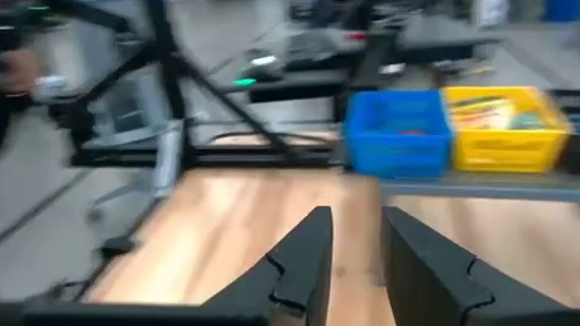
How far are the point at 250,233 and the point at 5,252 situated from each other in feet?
6.611

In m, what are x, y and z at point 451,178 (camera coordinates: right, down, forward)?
(0.182, 0.018, 0.449)

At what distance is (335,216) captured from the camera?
671mm

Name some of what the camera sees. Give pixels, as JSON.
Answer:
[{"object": "trays", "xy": [399, 130]}]

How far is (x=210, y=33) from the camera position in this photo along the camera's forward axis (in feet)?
16.874

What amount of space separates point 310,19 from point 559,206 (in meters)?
0.500

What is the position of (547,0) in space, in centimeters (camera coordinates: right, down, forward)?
(338.6, -213.2, 507.5)

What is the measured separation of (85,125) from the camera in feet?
2.936

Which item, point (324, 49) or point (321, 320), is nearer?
point (321, 320)

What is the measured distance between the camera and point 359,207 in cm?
68.7

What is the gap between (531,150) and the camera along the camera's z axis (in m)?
0.422

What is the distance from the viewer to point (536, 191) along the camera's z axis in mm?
415

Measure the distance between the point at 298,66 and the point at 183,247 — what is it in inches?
29.27

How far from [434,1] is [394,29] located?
0.563 m

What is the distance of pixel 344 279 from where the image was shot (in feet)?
1.784

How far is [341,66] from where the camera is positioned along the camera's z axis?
1213mm

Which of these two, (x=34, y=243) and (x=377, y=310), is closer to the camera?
(x=377, y=310)

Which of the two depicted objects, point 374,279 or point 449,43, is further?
point 449,43
